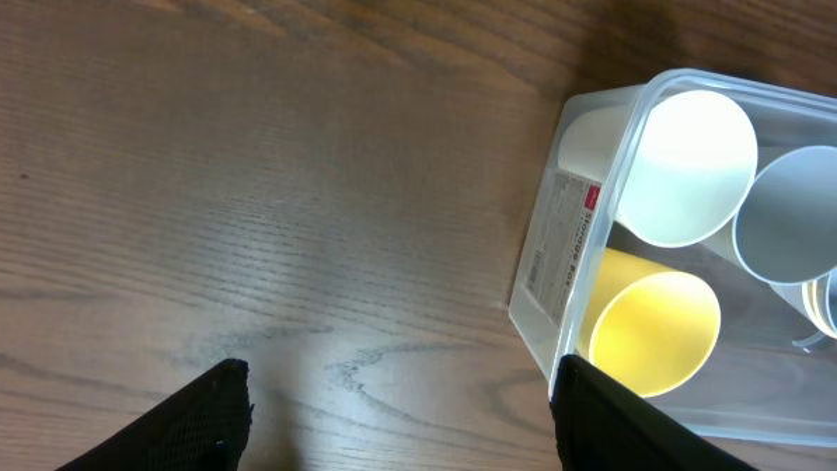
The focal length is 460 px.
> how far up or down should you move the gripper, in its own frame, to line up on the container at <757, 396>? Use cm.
23 centimeters down.
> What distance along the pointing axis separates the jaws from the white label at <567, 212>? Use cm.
16 centimeters.
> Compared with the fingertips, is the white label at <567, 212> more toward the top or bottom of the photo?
Top.
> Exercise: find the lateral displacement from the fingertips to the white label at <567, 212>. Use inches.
4 inches to the right.
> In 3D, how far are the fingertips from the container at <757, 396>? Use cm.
44 centimeters.
